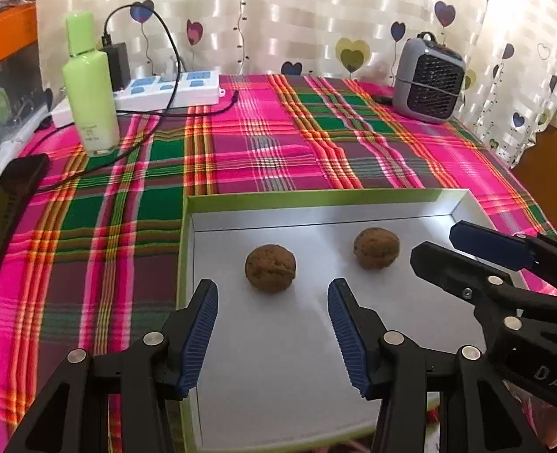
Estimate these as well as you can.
<question>How much distance separates the camera from the spot at (493, 294)?</question>
<answer>Roughly 7.8 centimetres.</answer>
<question>How much distance separates the camera from the spot at (63, 97)?</question>
<answer>Roughly 34.4 centimetres.</answer>
<question>How much distance separates the camera from the spot at (336, 193)?</question>
<answer>Roughly 18.3 centimetres.</answer>
<question>How much distance separates the camera from the spot at (246, 101)?</question>
<answer>Roughly 34.0 centimetres.</answer>
<question>How much distance separates the camera from the spot at (333, 440)?</question>
<answer>Roughly 8.7 centimetres.</answer>
<question>How much distance separates the camera from the spot at (214, 86)?</question>
<answer>Roughly 30.9 centimetres.</answer>
<question>How far back from the lens is the spot at (257, 182)?</question>
<answer>Roughly 22.9 centimetres.</answer>
